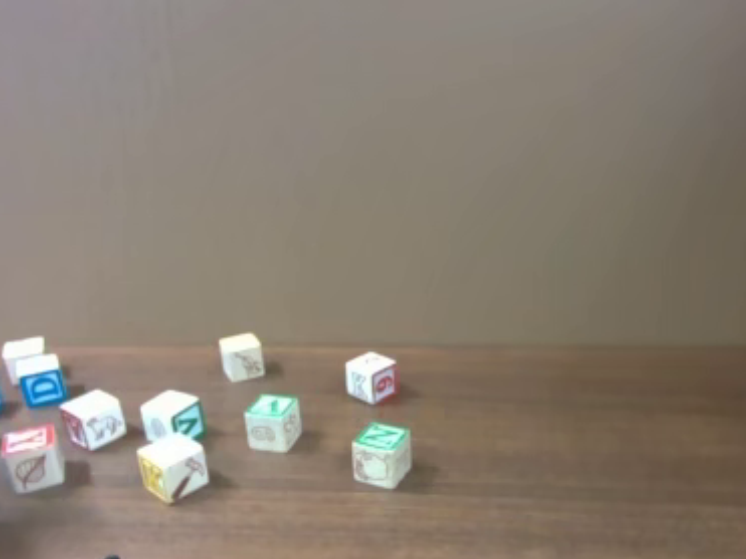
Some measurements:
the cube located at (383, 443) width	38 mm
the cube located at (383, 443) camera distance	425 mm
